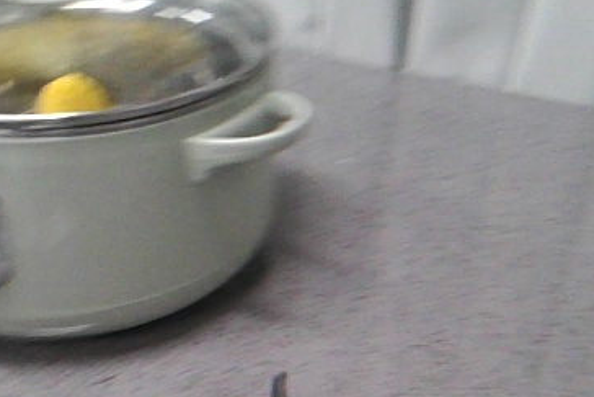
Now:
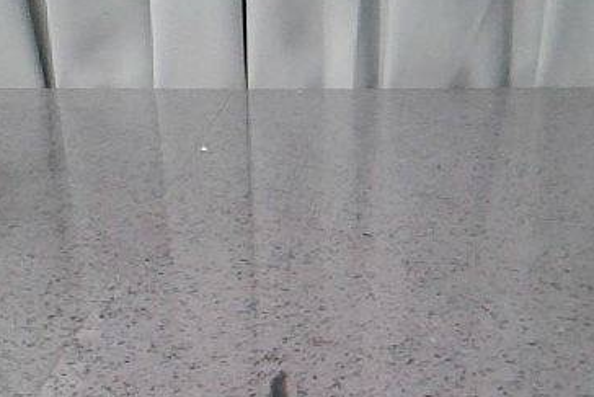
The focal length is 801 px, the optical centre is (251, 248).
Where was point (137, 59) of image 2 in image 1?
[504, 56]
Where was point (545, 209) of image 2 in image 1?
out of view
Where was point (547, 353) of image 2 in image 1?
out of view
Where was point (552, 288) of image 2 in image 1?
out of view
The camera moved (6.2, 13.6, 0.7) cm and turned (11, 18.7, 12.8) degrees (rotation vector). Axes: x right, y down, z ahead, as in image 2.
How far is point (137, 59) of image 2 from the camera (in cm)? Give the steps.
Match in image 1: (504, 56)
Lens distortion: small
Without the rotation = (504, 56) rotated by (-11, -18.7, -12.8) degrees = (204, 198)
Disparity in y = 198 − 59 = 139 px
Pixels from centre = 198 − 248 = -50 px
Depth = (focal length × move down − pixels from centre × move ahead) / disparity = (801 × 13.6 − (-50) × 0.7) / 139 = (10893.6 − (-35)) / 139 = 10928.6 / 139 = 78.6 cm
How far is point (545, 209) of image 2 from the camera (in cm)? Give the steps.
Match in image 1: out of view, so can't triangulate
Estimated depth ≈ 46.0 cm
